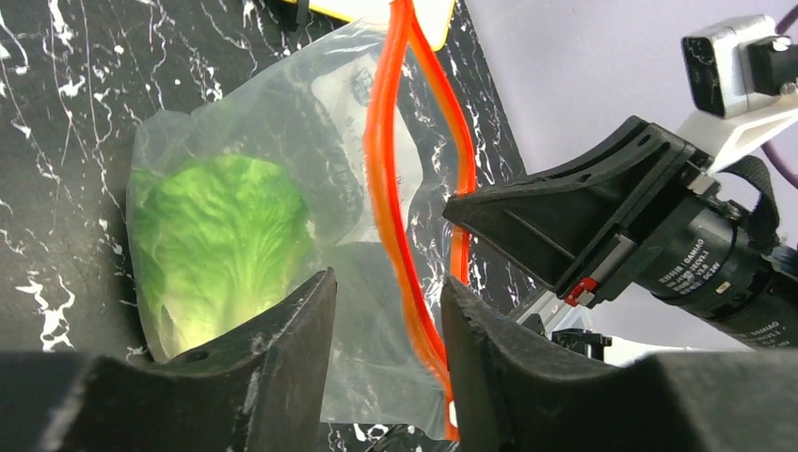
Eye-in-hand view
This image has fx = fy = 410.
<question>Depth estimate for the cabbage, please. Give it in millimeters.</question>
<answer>265 millimetres</answer>
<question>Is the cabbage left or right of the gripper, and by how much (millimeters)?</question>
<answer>left 110 millimetres</answer>
